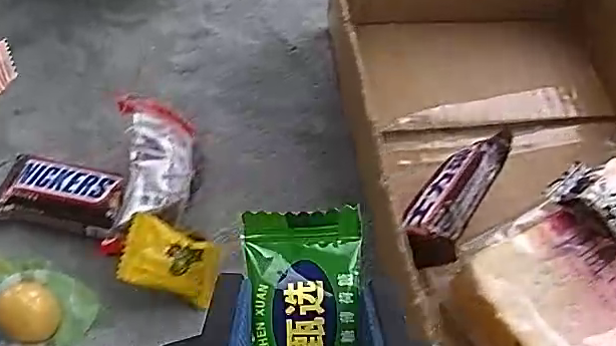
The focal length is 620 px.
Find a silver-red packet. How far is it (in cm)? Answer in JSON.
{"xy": [158, 153], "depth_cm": 25.9}
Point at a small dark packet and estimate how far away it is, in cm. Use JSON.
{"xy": [606, 208], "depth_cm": 23.5}
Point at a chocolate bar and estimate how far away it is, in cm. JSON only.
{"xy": [453, 189], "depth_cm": 25.4}
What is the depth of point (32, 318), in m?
0.235
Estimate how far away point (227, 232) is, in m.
0.279
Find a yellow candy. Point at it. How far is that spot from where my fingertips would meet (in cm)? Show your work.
Where the fingertips would meet: pixel (302, 310), depth ≈ 12.9 cm
Yellow candy: pixel (168, 259), depth ≈ 24.3 cm
Forward = object depth − fingertip depth = 24.3 − 12.9 = 11.4 cm
Right of the fingertips ≈ -5.3 cm
Down from the fingertips ≈ 1.1 cm
Total distance = √(forward² + right² + down²) = √(11.4² + (-5.3)² + 1.1²) = 12.6 cm
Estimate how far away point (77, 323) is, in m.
0.246
